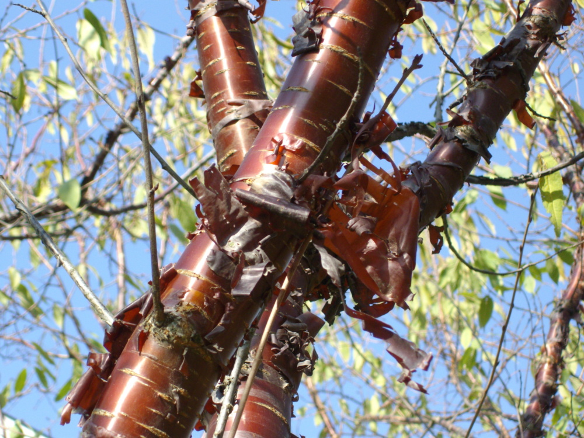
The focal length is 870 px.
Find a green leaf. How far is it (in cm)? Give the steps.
Pixel: (552, 191)
Endpoints: (545, 150), (559, 236)
Span in pixels = √((559 - 545)² + (236 - 150)²) = 87 px
Physical span ≈ 9.0 cm
Distance = focal length × physical span / span in pixels = 870 × 9.0 / 87 = 90.0 cm
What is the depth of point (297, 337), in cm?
70.9
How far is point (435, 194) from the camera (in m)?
0.703
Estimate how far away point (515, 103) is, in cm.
77.1
